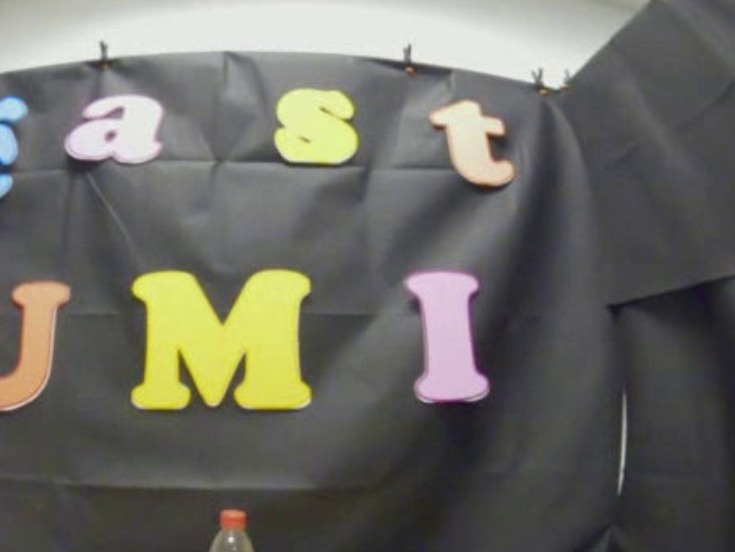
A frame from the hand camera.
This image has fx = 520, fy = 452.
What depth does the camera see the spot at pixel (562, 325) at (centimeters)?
About 110.7 cm

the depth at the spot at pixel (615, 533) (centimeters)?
About 94.7 cm

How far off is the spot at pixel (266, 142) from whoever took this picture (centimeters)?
About 115.2 cm

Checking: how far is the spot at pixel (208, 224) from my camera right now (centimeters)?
About 105.9 cm

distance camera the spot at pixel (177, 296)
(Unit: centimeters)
About 99.8 cm

